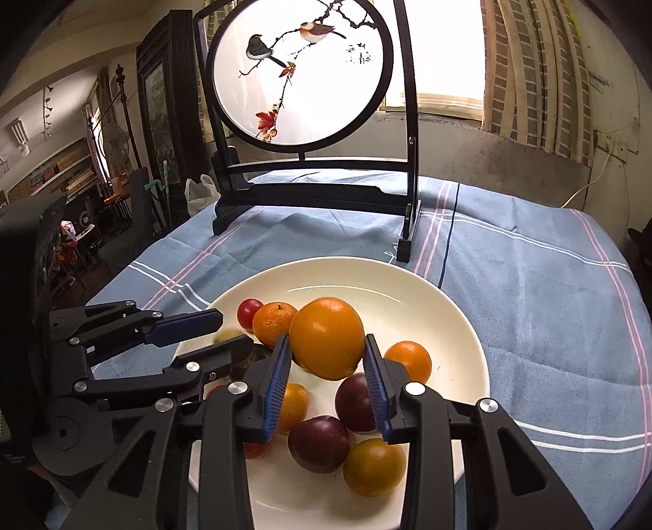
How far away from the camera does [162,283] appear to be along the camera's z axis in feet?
1.075

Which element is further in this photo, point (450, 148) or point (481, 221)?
point (450, 148)

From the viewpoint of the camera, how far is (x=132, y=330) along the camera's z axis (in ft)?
0.383

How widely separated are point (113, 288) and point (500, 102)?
1097 millimetres

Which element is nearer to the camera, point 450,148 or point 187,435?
point 187,435

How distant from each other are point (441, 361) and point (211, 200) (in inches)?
47.02

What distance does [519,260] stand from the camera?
273mm

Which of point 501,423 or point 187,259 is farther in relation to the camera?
point 187,259

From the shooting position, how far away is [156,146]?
49.23 inches

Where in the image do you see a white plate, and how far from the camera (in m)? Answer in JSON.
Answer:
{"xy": [457, 322], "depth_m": 0.184}

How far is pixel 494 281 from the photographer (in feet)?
0.832

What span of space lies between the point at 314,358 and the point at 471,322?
18.8 cm

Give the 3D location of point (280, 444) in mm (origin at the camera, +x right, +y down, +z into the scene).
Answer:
(-34, 121, 151)

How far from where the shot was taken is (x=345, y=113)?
0.288 meters

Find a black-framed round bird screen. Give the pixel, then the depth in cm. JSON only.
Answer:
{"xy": [302, 73], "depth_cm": 26.3}

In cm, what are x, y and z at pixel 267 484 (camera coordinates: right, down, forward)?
(-4.2, 14.2, 12.6)

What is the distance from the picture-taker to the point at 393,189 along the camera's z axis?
1.516 ft

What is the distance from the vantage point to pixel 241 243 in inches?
14.96

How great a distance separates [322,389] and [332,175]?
1.601 ft
